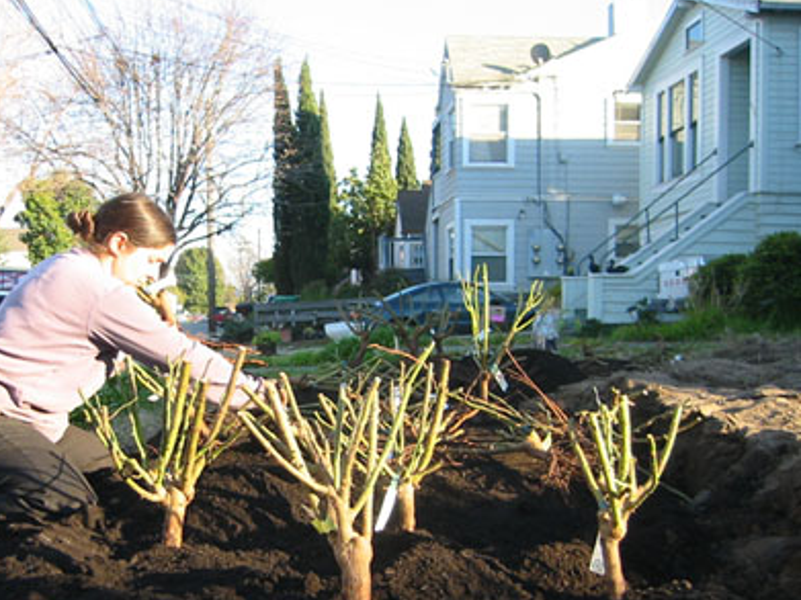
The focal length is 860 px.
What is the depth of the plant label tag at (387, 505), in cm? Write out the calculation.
Edges: (396, 478), (379, 533)
Physical span ~ 14.0 cm
Span in pixels = sqrt((396 - 379)**2 + (533 - 478)**2) = 58 px
Depth = focal length * physical span / span in pixels = 860 * 14.0 / 58 = 207.6 cm
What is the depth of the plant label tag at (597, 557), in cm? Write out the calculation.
Edges: (598, 533), (598, 576)
Physical span ~ 10.0 cm
Span in pixels = 576 - 533 = 43 px
Depth = focal length * physical span / span in pixels = 860 * 10.0 / 43 = 200.0 cm
